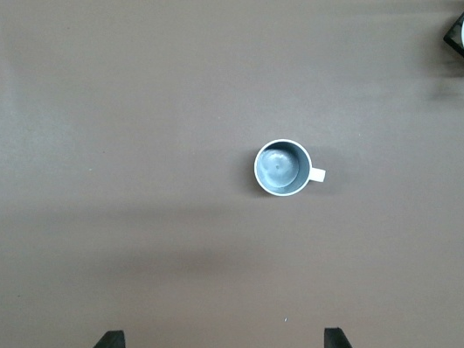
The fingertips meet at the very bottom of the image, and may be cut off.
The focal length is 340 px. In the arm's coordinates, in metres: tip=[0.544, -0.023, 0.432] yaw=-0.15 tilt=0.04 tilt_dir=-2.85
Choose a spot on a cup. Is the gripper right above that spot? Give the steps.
Cup: at (284, 170)
Where the gripper would land: (248, 212)
Offset right in the image ≈ 0.063 m
Offset up in the image ≈ 0.073 m
Image right, in the arm's axes = (cos(yaw), sin(yaw)) = (cos(-0.15), sin(-0.15)) = (0.989, -0.149)
Image up, in the arm's axes = (-sin(yaw), cos(yaw)) = (0.149, 0.989)
Move = offset right × image right + offset up × image up = 0.063 × (0.989, -0.149) + 0.073 × (0.149, 0.989) = (0.073, 0.063) m
Target = tip + move = (0.544, -0.023) + (0.073, 0.063) = (0.617, 0.040) m
Length of the move = √(0.073² + 0.063²) = 0.096 m
Lined up (within 0.02 m)? 0.096 ≥ 0.02, so no
